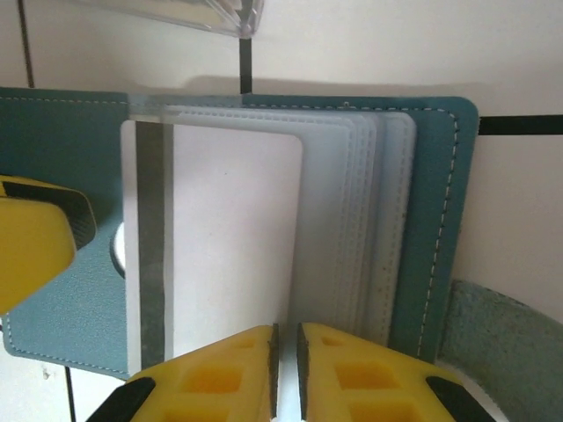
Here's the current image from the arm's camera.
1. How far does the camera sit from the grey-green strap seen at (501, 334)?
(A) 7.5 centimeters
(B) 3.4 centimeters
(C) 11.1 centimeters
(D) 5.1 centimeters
A
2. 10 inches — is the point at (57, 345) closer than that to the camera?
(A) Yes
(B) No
A
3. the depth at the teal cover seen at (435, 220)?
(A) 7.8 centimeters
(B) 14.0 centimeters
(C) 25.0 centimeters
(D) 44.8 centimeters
A
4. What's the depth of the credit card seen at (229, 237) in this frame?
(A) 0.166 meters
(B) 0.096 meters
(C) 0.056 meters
B
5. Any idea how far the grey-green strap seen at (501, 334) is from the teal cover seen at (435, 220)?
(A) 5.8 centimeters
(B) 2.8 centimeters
B
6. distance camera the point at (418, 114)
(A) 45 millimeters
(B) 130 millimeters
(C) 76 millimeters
C
